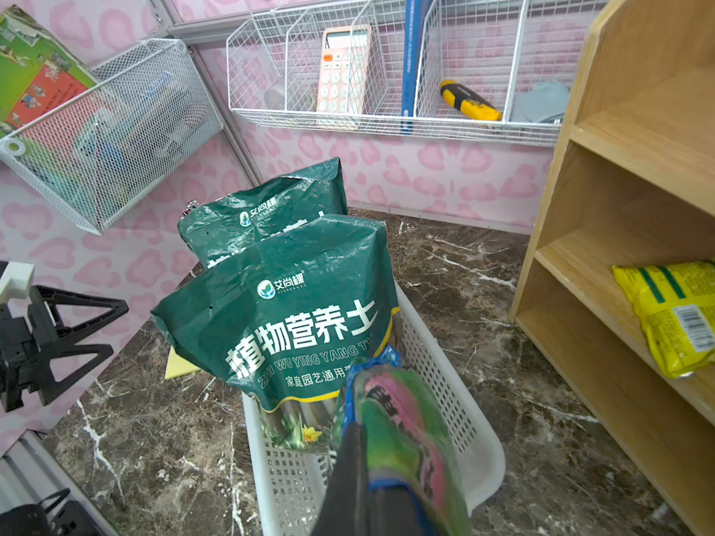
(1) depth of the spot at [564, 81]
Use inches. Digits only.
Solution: 17.1
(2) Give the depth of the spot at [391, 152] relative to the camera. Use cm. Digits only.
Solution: 66.5
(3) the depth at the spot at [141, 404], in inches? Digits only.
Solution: 22.8
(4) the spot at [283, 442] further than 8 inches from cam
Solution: yes
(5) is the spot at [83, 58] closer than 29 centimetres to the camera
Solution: no
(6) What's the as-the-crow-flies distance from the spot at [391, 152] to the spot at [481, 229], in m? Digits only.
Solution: 0.250
